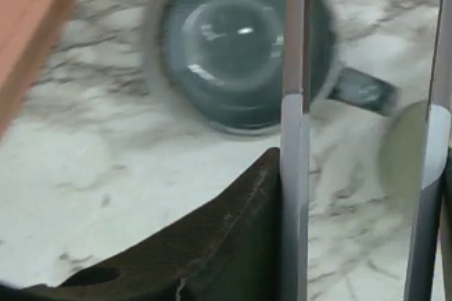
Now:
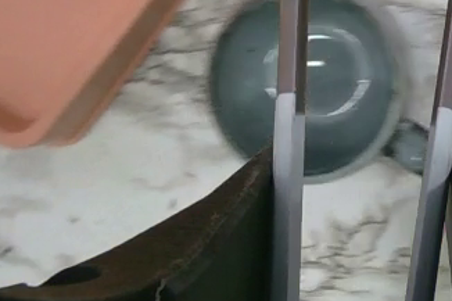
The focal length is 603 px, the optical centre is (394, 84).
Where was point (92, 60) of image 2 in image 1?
[3, 63]
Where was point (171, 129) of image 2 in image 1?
[90, 125]
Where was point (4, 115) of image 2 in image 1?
out of view
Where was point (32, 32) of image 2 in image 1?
out of view
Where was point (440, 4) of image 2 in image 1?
out of view
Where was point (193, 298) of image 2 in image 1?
on the gripper
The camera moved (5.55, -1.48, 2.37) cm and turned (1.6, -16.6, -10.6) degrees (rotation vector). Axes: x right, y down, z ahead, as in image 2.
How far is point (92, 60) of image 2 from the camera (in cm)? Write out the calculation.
Same point in image 1: (3, 63)
Lens distortion: small
Without the rotation = (3, 63) rotated by (-1.6, 16.6, 10.6) degrees = (224, 34)
Disparity in x = 224 - 92 = 132 px
Pixels from centre = 224 - 394 = -170 px
Depth = (focal length * move right - pixels from centre * move ahead) / disparity = (603 * 5.55 - (-170) * 2.37) / 132 = (3346.65 - (-402.9)) / 132 = 3749.55 / 132 = 28.4 cm
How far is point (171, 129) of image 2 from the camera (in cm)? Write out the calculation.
Same point in image 1: (90, 125)
Lens distortion: small
Without the rotation = (90, 125) rotated by (-1.6, 16.6, 10.6) degrees = (281, 101)
Disparity in x = 281 - 171 = 110 px
Pixels from centre = 281 - 394 = -113 px
Depth = (focal length * move right - pixels from centre * move ahead) / disparity = (603 * 5.55 - (-113) * 2.37) / 110 = (3346.65 - (-267.81)) / 110 = 3614.46 / 110 = 32.9 cm
